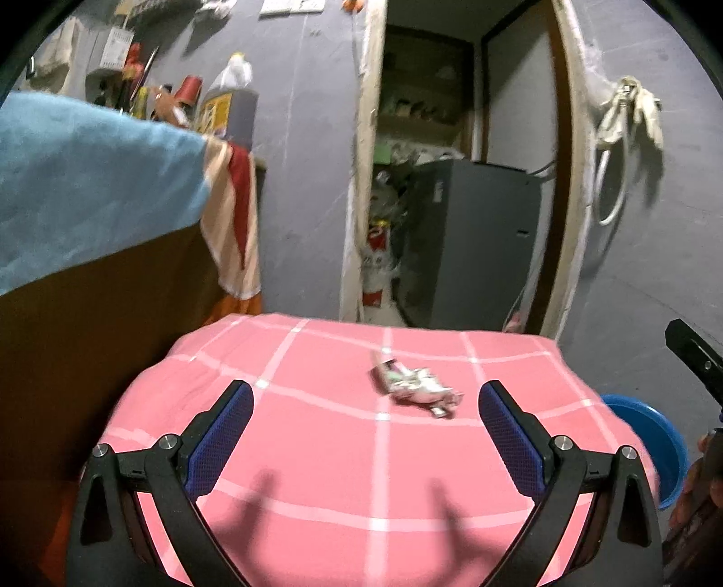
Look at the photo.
Question: From this vantage point, how far off is the surface at (564, 276) in inches? A rough figure will do. Format: JSON
Answer: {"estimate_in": 29}

Question: Looking at this photo, what's the depth of the surface at (341, 120) in inches? A rough figure will do. Format: JSON
Answer: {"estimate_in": 21}

Question: Between the surface at (341, 120) and the surface at (412, 487), what's the distance in inches? A rough figure will do. Format: JSON
Answer: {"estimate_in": 27}

Question: Depth of the surface at (322, 384) from the viewer in inches? A rough figure will do. Format: JSON
Answer: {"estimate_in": 9}

Question: How far is the surface at (334, 199) from me, looking through this camera in inches? A rough figure will do. Format: JSON
Answer: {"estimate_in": 24}

Question: Need the closer of the surface at (167, 464) and the surface at (412, 487) to the camera. Format: JSON
Answer: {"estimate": "surface at (167, 464)"}

